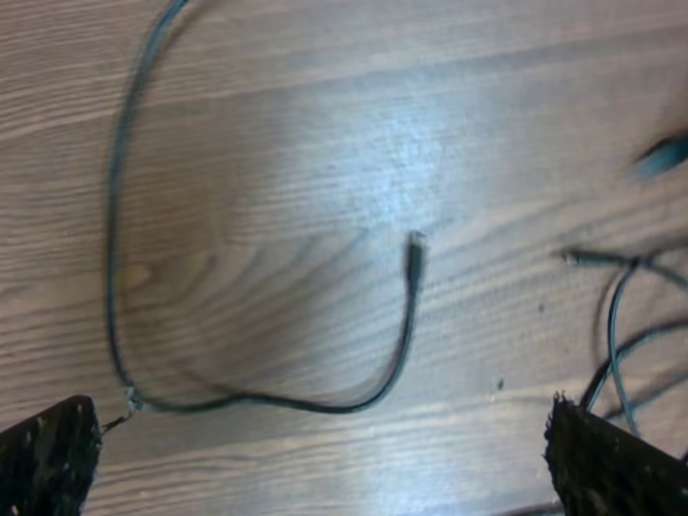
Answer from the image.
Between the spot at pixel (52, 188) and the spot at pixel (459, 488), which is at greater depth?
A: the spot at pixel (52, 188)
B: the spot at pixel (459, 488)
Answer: B
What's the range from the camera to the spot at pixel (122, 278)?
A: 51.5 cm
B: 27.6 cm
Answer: B
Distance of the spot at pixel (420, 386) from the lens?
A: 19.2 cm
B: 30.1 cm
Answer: B
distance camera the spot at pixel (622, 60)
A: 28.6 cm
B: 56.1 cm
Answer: A
